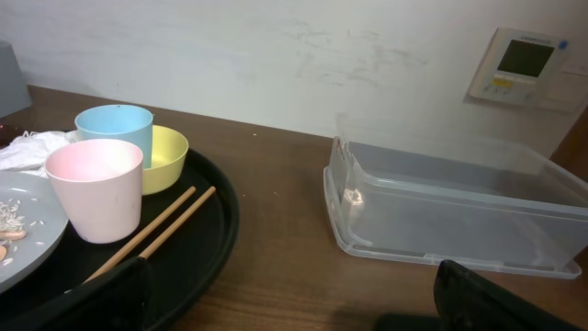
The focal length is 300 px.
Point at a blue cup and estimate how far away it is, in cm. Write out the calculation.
Position in the image: (121, 122)
Endpoints: (85, 110), (151, 141)
Span in the image = sqrt((151 - 85)^2 + (141 - 110)^2) = 73 px
Physical span: about 8.0 cm
Depth = focal length * physical span / span in the image = 300 * 8.0 / 73 = 32.9 cm
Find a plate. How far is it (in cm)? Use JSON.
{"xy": [28, 188], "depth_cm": 32.1}
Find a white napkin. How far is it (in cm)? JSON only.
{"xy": [25, 154], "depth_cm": 33.7}
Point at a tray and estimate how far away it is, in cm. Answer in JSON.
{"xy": [186, 262], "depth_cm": 28.9}
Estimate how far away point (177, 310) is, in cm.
22.5
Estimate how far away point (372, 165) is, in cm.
49.2
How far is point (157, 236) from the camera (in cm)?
31.0
